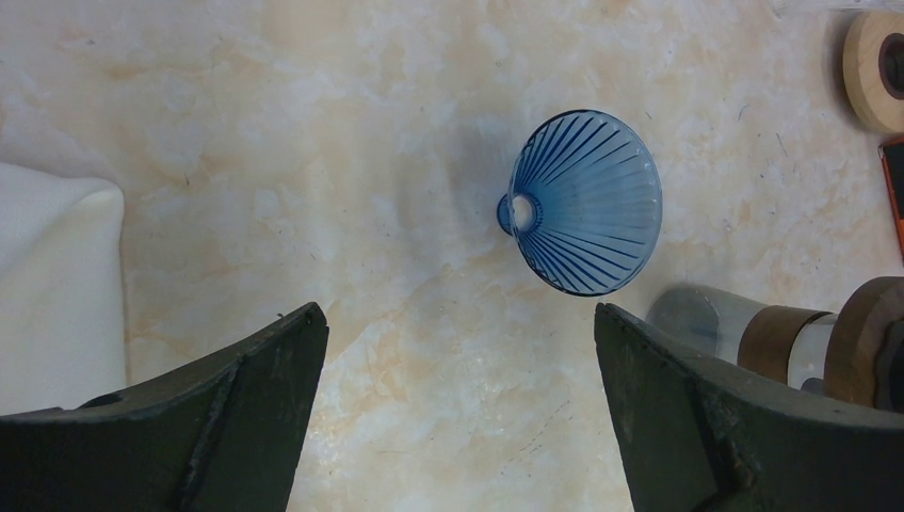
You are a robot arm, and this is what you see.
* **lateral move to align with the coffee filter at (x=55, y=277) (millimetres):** 180 to the left
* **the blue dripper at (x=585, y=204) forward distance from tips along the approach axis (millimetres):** 124
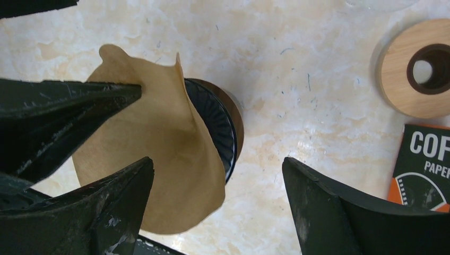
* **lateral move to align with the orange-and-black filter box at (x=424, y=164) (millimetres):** 244 to the right
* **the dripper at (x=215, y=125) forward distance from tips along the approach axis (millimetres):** 23
